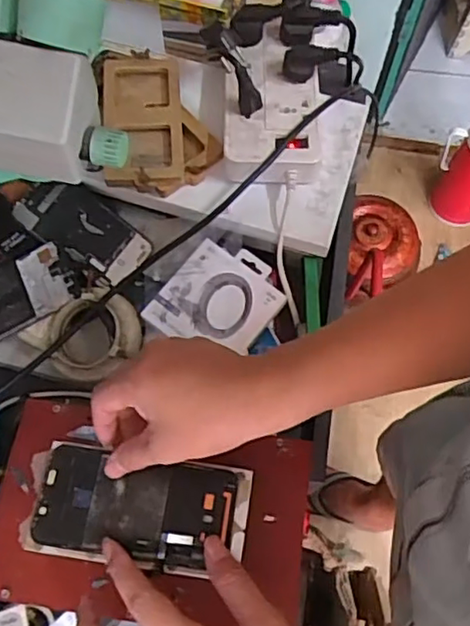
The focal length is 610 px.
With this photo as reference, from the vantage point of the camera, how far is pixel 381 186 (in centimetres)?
170.9

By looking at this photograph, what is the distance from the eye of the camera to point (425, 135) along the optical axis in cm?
179.7

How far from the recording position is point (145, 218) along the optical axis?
666 millimetres

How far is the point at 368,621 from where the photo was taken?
40.34 inches

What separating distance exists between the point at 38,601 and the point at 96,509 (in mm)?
100

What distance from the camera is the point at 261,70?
25.70 inches

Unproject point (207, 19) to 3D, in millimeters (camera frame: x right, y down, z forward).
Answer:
(-34, -365, 745)

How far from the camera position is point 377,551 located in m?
1.308

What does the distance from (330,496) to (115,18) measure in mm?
991

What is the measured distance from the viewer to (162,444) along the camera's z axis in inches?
16.33

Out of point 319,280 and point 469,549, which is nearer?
point 469,549

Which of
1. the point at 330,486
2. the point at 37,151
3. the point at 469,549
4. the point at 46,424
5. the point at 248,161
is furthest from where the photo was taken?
the point at 330,486

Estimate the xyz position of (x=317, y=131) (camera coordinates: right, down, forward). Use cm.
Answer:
(8.7, -19.1, 63.3)

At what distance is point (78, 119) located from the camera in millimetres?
494

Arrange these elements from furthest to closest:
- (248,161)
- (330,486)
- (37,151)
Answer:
(330,486), (248,161), (37,151)

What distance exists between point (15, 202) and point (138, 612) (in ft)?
1.411

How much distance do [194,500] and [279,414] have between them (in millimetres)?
115

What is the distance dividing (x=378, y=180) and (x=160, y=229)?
46.84 inches

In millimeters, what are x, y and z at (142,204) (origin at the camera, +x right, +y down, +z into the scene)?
(-100, -117, 661)

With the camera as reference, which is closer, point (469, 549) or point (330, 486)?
point (469, 549)

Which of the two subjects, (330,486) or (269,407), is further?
(330,486)

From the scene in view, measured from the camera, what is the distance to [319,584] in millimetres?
1200

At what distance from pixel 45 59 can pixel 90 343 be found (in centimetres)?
29.4
